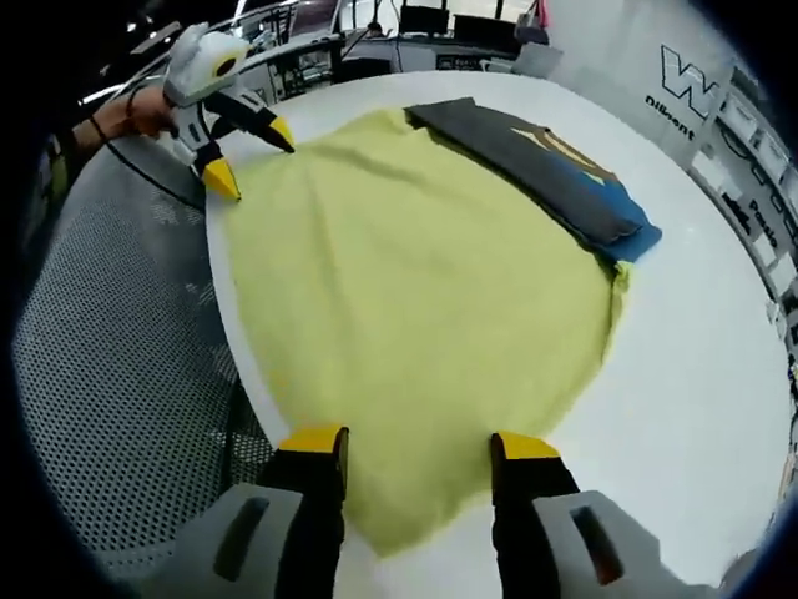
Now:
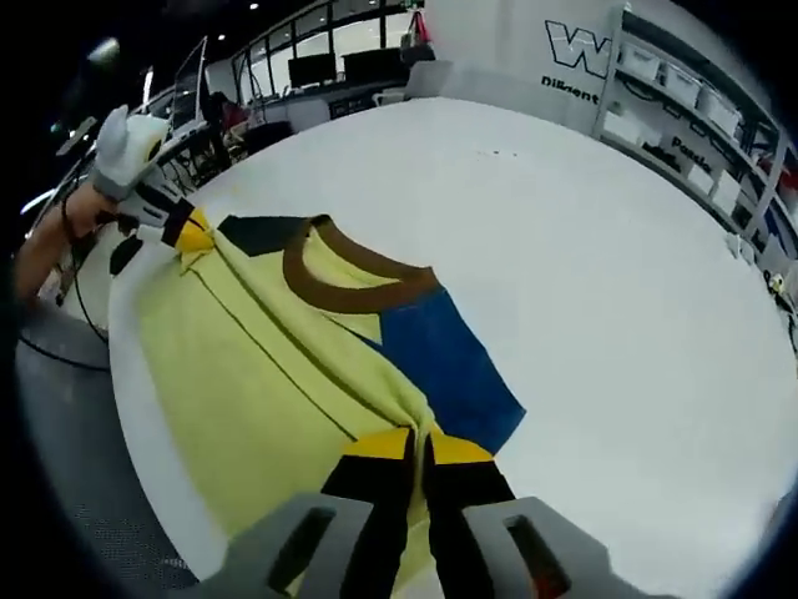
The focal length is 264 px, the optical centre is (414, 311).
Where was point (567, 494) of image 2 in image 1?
[634, 378]
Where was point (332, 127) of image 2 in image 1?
[458, 76]
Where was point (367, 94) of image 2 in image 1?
[475, 57]
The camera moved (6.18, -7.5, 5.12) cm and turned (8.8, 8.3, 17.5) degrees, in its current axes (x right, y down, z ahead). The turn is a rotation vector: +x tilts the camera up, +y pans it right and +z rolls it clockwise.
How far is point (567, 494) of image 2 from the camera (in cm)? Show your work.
Match in image 1: (634, 378)
Lens distortion: too large to triangulate
Depth ≈ 9.7 cm
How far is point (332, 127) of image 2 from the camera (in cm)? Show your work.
Match in image 1: (458, 76)
Lens distortion: too large to triangulate
Depth ≈ 48.7 cm
